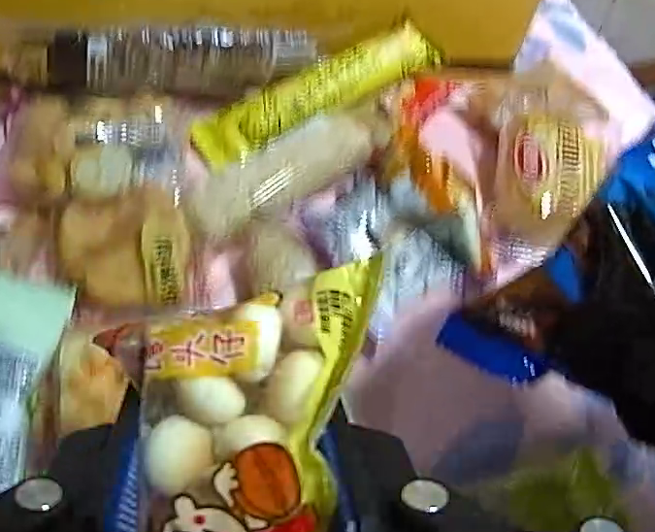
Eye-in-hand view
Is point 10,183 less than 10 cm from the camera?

No.

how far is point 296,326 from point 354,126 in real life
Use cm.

19.7

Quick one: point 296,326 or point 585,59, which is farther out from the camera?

point 585,59

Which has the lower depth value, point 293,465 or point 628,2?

point 293,465

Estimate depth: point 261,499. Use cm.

8.6

